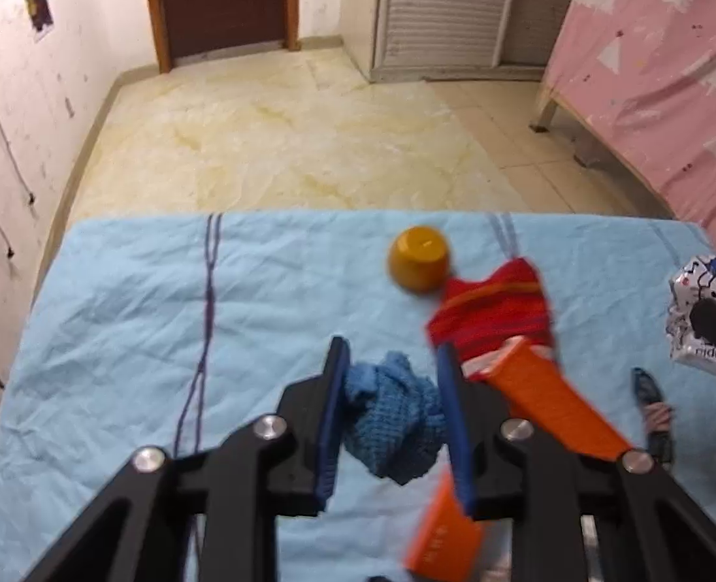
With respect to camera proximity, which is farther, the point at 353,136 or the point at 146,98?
the point at 146,98

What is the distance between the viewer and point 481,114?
1.78 meters

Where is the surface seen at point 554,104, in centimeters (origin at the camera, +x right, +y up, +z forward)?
(92.8, 87.8, 159.9)

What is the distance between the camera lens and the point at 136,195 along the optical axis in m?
1.38

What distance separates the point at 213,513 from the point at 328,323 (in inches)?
6.85

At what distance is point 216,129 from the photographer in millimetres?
1640

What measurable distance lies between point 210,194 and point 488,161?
3.677ft

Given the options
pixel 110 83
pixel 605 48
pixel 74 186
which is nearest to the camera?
pixel 605 48

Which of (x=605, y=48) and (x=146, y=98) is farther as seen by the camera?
(x=146, y=98)

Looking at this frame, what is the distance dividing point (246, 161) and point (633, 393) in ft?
5.10

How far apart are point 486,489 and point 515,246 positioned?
0.764 feet

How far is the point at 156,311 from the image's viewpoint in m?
0.23

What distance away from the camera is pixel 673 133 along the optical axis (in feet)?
3.34

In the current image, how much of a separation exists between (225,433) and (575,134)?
203.1 centimetres

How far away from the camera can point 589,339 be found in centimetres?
22.8

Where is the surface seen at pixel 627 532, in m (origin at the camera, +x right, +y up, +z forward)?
(0.044, -0.043, 0.048)

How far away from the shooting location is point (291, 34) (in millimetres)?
2082

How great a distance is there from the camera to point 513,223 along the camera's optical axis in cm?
28.2

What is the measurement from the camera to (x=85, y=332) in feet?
0.69

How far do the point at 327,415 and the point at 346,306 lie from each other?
0.15 meters

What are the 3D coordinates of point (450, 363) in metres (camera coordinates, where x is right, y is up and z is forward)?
(0.025, -0.020, 0.106)

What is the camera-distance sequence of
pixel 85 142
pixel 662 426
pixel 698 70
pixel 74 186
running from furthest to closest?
pixel 85 142
pixel 74 186
pixel 698 70
pixel 662 426

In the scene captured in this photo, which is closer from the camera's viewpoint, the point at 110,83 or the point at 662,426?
the point at 662,426
